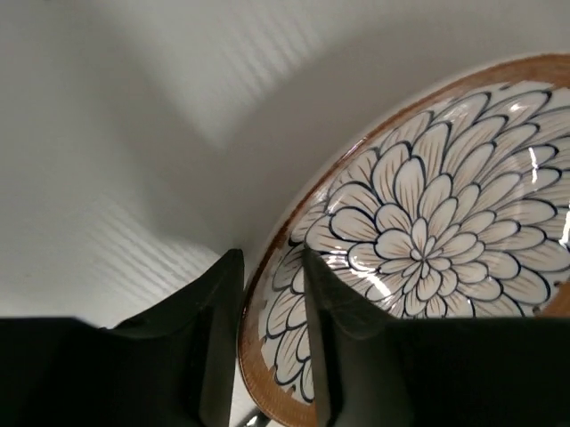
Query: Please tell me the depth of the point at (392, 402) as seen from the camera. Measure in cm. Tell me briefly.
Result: Depth: 3.4 centimetres.
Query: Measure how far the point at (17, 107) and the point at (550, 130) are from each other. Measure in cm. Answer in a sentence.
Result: I get 19.7 centimetres.
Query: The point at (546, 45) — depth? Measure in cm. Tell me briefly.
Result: Somewhere near 14.9 centimetres.
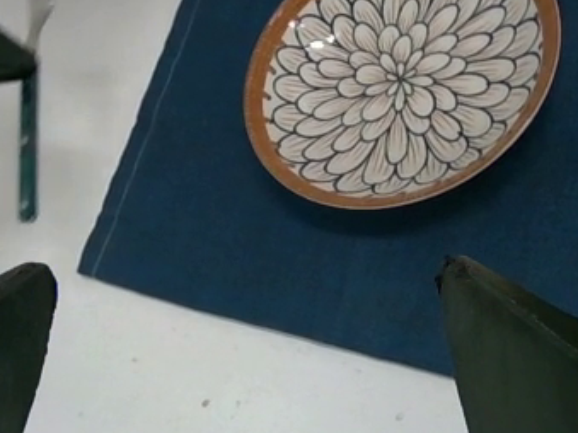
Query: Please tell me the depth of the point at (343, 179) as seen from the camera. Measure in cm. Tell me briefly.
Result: Depth: 42.6 centimetres.
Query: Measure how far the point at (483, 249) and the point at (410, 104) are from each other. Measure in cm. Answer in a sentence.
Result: I get 10.7 centimetres.
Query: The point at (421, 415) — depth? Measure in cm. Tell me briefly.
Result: Somewhere near 37.1 centimetres.
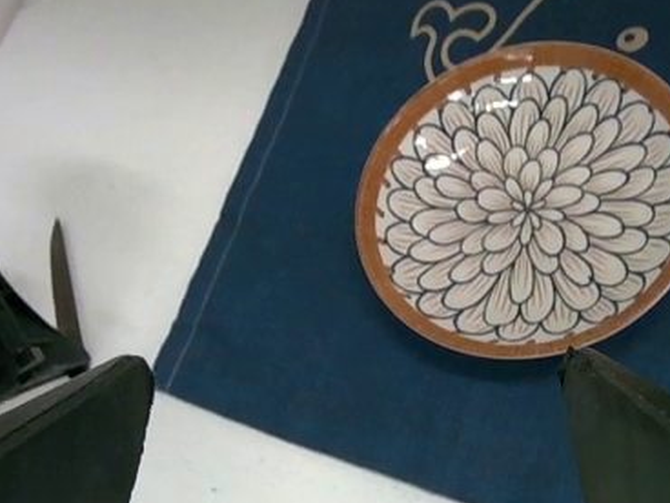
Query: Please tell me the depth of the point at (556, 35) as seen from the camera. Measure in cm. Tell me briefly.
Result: Depth: 48.7 centimetres.
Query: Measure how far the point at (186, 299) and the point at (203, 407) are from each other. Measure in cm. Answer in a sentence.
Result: I get 8.4 centimetres.
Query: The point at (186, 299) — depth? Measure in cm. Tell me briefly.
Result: Somewhere near 53.0 centimetres.
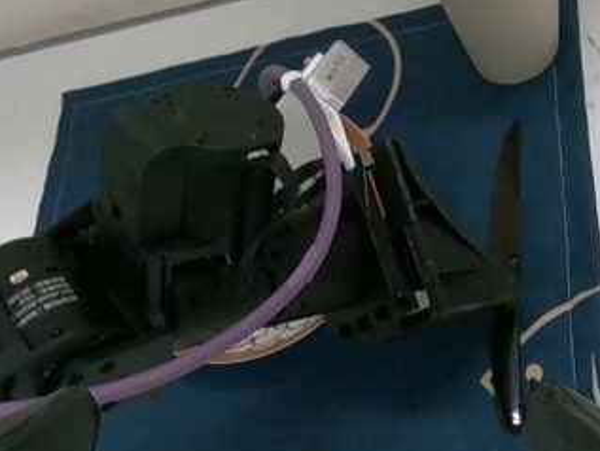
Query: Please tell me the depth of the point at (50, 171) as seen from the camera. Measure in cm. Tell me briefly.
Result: Depth: 69.0 centimetres.
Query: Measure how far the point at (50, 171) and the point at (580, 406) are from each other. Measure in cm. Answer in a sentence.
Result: I get 63.7 centimetres.
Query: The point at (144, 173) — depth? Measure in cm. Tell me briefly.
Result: Somewhere near 27.6 centimetres.
